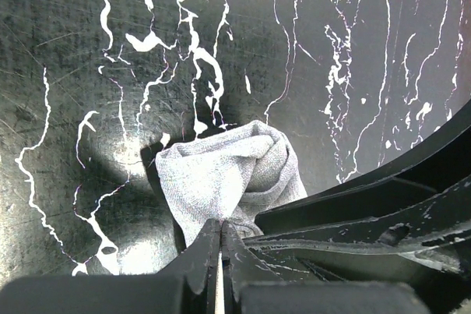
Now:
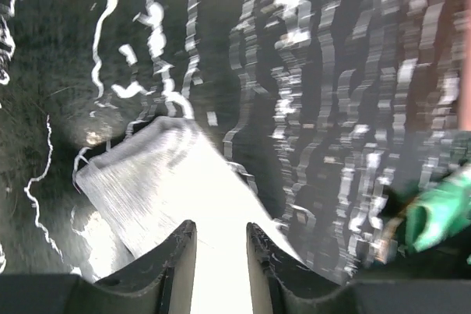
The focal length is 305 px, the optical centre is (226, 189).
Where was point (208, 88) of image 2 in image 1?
[242, 46]
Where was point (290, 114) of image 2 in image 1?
[342, 85]
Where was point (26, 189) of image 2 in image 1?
[18, 160]
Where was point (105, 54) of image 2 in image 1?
out of view
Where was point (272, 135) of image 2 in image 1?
[323, 111]
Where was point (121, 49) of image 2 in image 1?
out of view
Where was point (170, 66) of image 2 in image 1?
[197, 15]
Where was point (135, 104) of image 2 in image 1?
[154, 61]
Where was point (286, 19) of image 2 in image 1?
out of view
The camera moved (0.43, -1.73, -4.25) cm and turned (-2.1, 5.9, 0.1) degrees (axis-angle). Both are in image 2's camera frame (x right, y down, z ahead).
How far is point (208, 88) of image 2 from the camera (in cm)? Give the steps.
Same point in image 1: (242, 46)
Lens distortion: small
Corrected for the turn = (242, 46) rotated by (2.1, -5.9, -0.1) degrees = (210, 32)
Shift in y = 32 − 88 = -56 px
Pixels from centre = 32 − 189 = -157 px
Depth = (focal length × move down − pixels from centre × move ahead) ÷ shift = (305 × (-1.73) − (-157) × (-4.25)) ÷ (-56) = (-527.65 − 667.25) ÷ (-56) = -1194.9 ÷ (-56) = 21.3 cm
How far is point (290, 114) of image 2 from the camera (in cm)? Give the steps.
Same point in image 1: (342, 85)
Lens distortion: small
Corrected for the turn = (342, 85) rotated by (2.1, -5.9, -0.1) degrees = (308, 76)
Shift in y = 76 − 114 = -38 px
Pixels from centre = 76 − 189 = -113 px
Depth = (focal length × move down − pixels from centre × move ahead) ÷ shift = (305 × (-1.73) − (-113) × (-4.25)) ÷ (-38) = (-527.65 − 480.25) ÷ (-38) = -1007.9 ÷ (-38) = 26.5 cm
